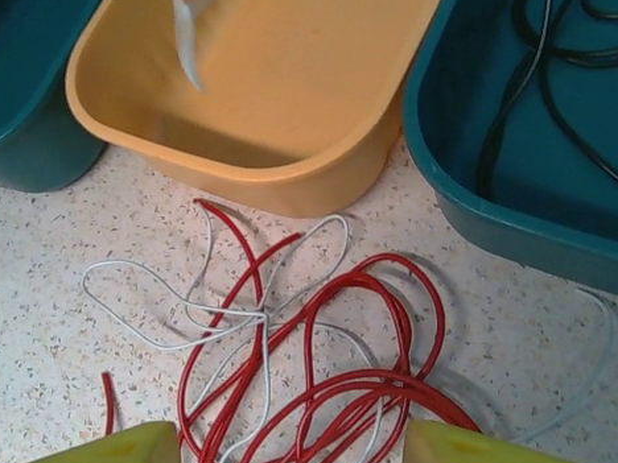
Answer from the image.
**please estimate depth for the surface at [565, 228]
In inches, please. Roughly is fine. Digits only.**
6

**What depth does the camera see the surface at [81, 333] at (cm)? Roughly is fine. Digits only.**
26

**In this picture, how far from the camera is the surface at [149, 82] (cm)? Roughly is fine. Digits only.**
29

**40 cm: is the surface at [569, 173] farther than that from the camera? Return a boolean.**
false

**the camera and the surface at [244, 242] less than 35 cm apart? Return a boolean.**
true

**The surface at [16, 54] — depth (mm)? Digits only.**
363

